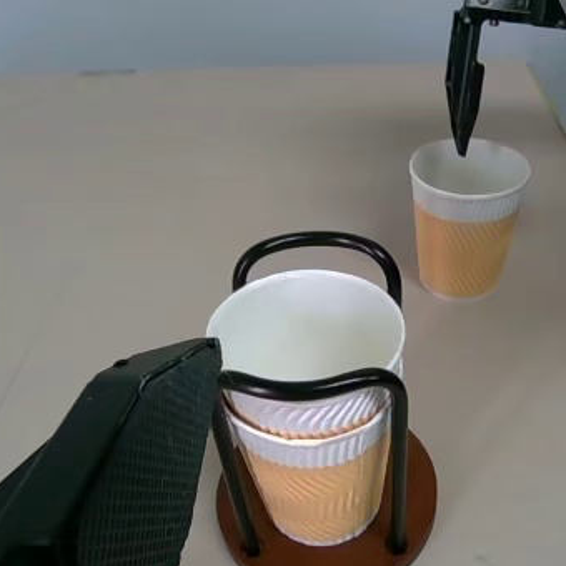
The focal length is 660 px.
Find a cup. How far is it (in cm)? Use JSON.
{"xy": [456, 223], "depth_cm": 37.8}
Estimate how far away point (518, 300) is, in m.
0.414
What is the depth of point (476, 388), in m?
0.360
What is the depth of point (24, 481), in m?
0.063
